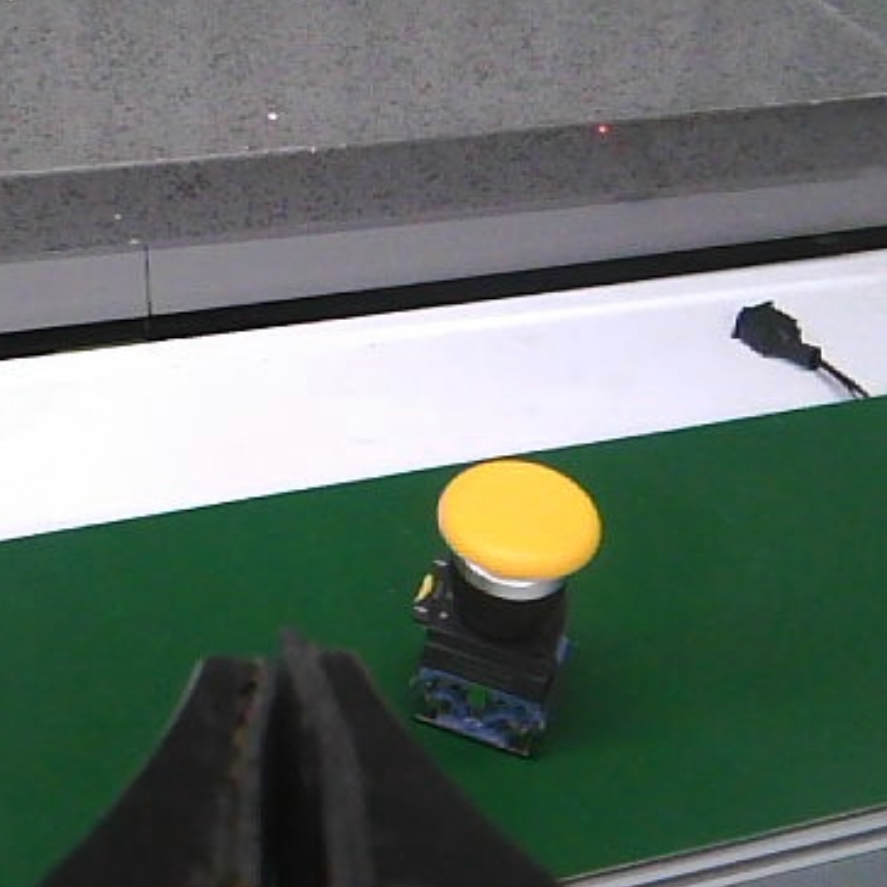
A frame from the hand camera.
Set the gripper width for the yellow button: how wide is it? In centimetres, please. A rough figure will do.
about 4 cm
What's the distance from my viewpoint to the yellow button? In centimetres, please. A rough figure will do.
about 28 cm
